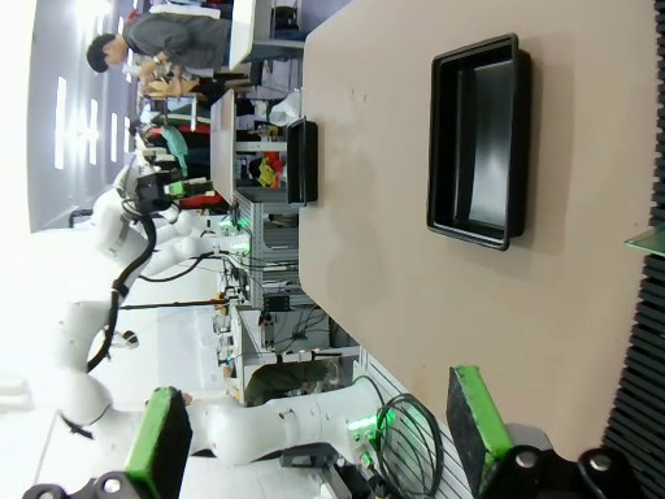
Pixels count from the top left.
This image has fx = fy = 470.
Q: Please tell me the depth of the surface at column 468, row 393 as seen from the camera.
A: 122 mm
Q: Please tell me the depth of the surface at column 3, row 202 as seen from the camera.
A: 3216 mm
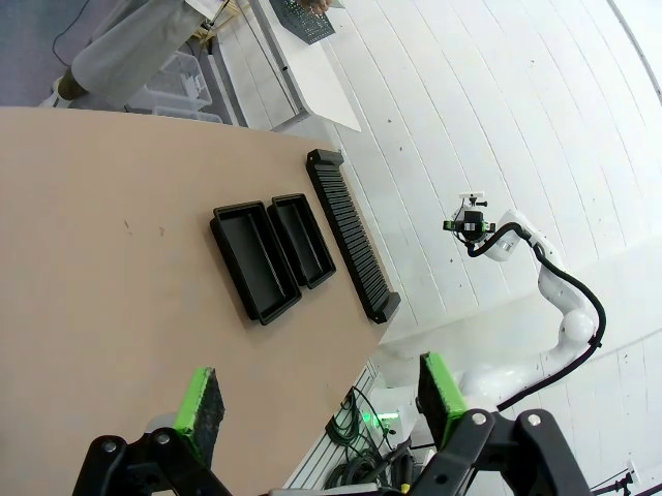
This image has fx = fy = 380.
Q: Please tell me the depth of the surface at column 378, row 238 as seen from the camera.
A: 2217 mm
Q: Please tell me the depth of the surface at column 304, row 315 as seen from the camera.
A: 700 mm
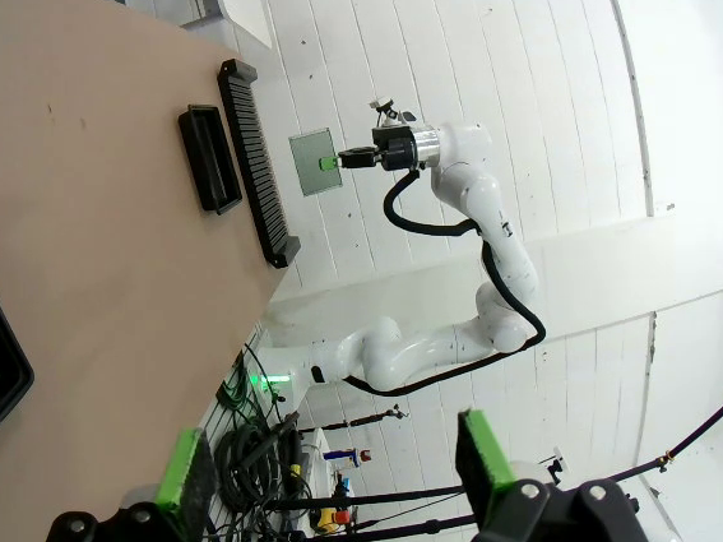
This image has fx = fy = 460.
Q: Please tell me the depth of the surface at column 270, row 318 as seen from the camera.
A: 2296 mm
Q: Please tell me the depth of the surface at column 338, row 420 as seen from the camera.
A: 2468 mm
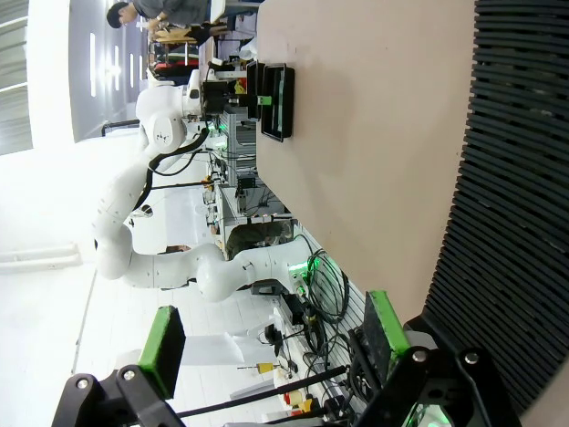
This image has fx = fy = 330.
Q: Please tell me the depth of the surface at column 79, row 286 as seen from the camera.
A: 3383 mm
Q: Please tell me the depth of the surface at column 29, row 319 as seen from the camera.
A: 2731 mm
